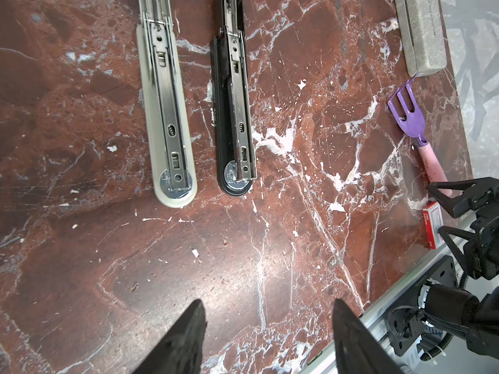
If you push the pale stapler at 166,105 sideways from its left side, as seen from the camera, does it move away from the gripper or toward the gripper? toward the gripper
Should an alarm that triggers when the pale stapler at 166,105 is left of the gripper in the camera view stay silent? no
